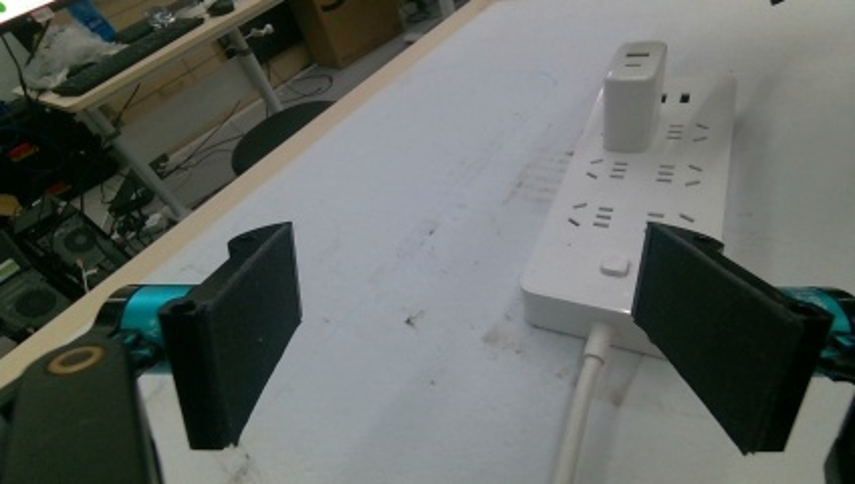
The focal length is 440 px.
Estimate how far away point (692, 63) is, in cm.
38.0
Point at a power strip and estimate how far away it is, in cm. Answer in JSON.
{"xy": [660, 184], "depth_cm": 24.6}
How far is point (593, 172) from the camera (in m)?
0.268
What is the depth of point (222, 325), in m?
0.071
